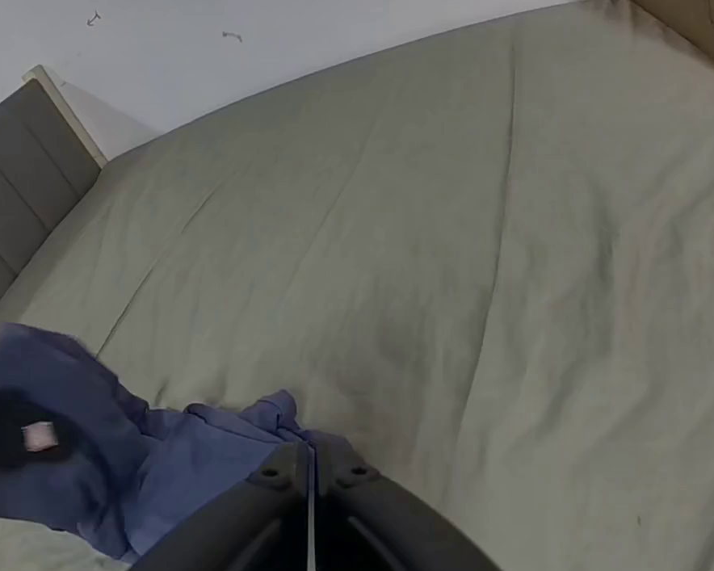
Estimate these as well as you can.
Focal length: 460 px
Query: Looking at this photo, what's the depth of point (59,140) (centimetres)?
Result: About 108.0 centimetres.
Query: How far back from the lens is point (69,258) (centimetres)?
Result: Roughly 81.7 centimetres from the viewpoint.
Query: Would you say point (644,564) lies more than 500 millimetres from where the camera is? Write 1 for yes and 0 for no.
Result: 0
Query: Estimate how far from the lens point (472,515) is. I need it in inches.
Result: 11.0 inches.
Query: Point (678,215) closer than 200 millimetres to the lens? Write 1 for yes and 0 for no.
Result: 0
